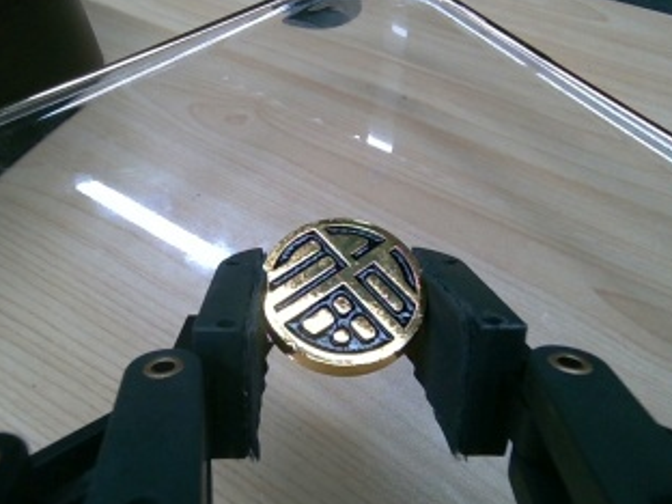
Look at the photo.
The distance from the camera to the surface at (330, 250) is 9.9cm.
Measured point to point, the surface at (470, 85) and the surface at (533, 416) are 19.3cm apart.
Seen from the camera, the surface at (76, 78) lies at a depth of 19.5cm.
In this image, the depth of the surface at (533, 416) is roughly 6.7cm.
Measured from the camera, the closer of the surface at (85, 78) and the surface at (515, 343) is the surface at (515, 343).
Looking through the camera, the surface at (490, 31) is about 25.1cm away.
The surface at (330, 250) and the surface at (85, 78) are 16.8cm apart.
